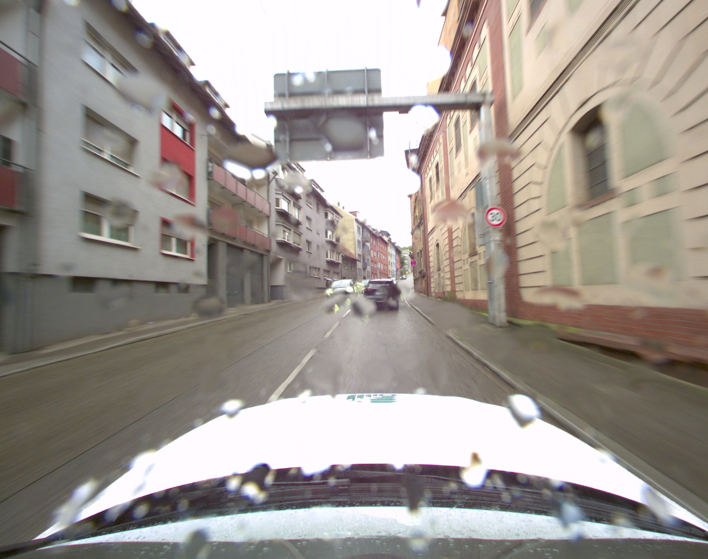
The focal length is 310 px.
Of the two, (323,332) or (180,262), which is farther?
(180,262)

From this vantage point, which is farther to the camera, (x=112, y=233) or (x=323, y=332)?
(x=112, y=233)

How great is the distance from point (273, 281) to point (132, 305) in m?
16.6

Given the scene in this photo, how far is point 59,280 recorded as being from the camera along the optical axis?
356 inches

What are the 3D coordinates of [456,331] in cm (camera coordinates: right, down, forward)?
(276, 139, 810)

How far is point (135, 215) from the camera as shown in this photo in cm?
1197

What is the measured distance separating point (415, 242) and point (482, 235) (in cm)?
2052

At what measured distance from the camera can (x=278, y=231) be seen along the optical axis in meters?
26.9

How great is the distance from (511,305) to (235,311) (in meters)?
14.8

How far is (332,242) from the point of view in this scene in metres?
43.6

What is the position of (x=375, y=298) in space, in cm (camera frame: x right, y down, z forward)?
(106, 91, 1471)

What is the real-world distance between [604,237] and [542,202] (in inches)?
85.2

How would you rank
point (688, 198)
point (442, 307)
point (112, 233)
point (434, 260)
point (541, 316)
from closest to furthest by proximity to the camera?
point (688, 198)
point (541, 316)
point (112, 233)
point (442, 307)
point (434, 260)

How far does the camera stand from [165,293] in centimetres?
1365

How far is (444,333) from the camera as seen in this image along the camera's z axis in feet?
27.5

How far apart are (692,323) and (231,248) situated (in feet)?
66.2

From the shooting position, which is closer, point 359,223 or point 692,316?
point 692,316

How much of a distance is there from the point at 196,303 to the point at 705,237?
1720 centimetres

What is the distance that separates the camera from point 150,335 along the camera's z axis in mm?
10200

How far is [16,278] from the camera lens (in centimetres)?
797

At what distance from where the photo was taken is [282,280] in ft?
92.0

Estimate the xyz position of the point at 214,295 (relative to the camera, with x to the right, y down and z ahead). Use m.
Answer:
(-7.79, 0.86, 17.43)

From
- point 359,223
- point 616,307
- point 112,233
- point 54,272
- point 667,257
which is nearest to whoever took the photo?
point 667,257
